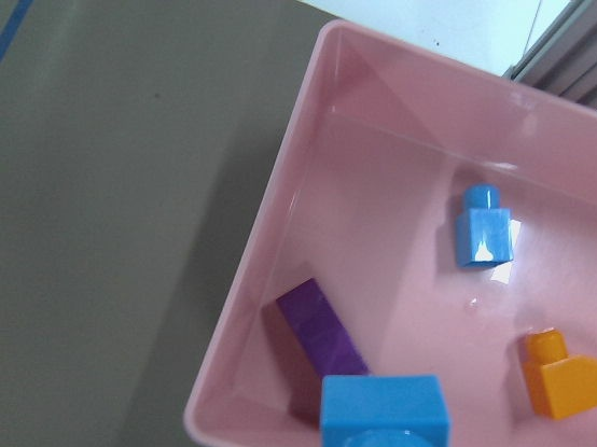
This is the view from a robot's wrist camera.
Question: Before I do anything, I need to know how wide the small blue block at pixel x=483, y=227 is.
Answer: Maybe 1.6 inches.

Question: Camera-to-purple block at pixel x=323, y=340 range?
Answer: Looks like 13.7 inches.

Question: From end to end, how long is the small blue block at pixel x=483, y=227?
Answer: My estimate is 2.4 inches.

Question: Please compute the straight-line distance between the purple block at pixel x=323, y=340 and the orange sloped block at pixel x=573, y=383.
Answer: My estimate is 7.0 inches.

